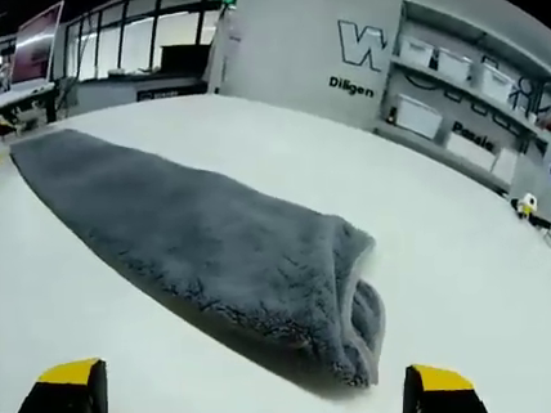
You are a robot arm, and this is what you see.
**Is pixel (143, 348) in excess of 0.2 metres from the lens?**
No.

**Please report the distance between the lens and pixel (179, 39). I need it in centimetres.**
357.3 centimetres.

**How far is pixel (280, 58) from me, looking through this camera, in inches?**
102.0 inches.

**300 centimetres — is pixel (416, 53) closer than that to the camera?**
Yes.

